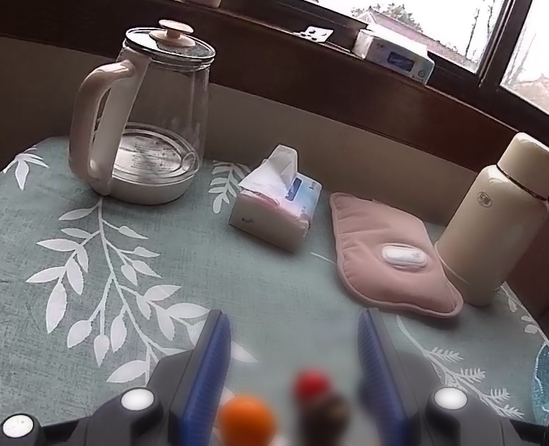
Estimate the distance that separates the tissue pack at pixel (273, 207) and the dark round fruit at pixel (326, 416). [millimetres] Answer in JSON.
{"estimate_mm": 262}

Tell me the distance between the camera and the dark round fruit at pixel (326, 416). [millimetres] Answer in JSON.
{"estimate_mm": 282}

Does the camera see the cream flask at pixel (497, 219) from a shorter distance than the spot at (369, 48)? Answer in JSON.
{"estimate": true}

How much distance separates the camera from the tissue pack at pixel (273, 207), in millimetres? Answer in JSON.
{"estimate_mm": 484}

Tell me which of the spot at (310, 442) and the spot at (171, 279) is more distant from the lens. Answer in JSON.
{"estimate": "spot at (171, 279)"}

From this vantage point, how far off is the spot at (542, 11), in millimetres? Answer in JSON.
{"estimate_mm": 716}

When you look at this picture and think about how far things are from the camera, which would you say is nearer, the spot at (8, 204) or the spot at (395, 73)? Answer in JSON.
{"estimate": "spot at (8, 204)"}

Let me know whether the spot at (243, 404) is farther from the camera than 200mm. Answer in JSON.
{"estimate": true}

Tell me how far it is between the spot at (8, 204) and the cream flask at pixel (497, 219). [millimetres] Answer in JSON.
{"estimate_mm": 587}

